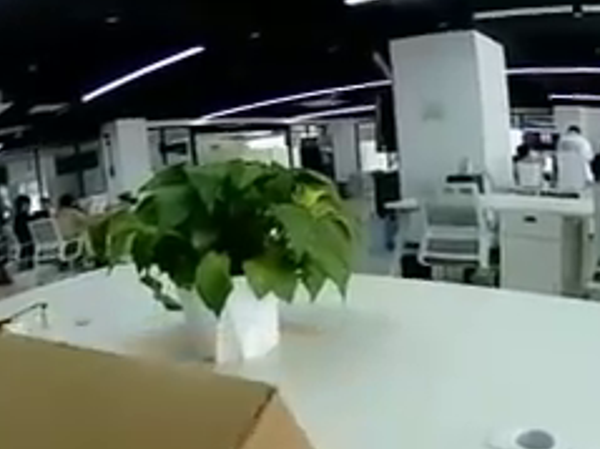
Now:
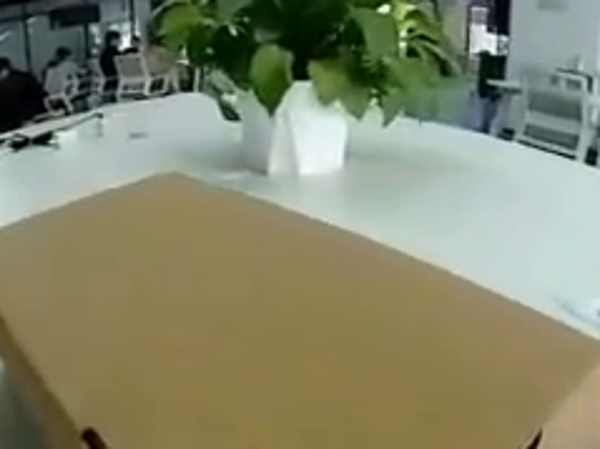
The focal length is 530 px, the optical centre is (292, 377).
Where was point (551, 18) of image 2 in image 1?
[435, 127]
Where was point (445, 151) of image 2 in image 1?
[365, 309]
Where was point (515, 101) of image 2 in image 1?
[415, 218]
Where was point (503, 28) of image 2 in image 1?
[391, 144]
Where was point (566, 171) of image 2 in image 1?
[475, 302]
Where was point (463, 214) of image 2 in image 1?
[391, 373]
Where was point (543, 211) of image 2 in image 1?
[458, 352]
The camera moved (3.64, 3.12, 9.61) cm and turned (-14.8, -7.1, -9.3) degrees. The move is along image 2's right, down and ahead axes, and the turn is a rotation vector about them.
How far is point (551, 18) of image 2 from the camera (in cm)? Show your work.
Same point in image 1: (435, 127)
Lens distortion: too large to triangulate
Depth: about 380.4 cm
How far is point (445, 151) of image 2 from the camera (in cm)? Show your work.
Same point in image 1: (365, 309)
Lens distortion: too large to triangulate
Depth: about 80.1 cm
